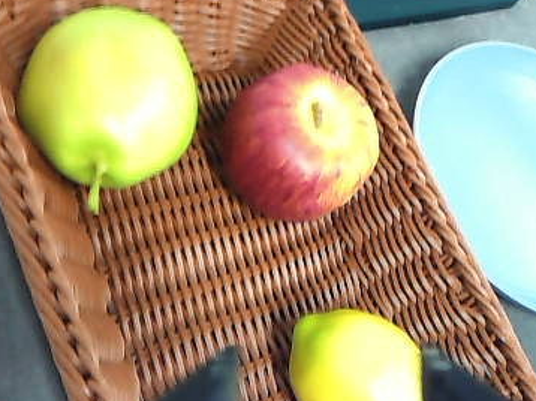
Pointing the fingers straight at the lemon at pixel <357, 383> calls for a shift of 0.4 inches to the right and 3.5 inches down.
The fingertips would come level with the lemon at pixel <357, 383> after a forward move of 5.1 inches.
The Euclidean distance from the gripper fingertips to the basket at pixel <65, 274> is 6.2 inches.
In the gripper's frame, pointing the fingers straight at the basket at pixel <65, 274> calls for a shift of 3.9 inches to the left and 1.3 inches down.
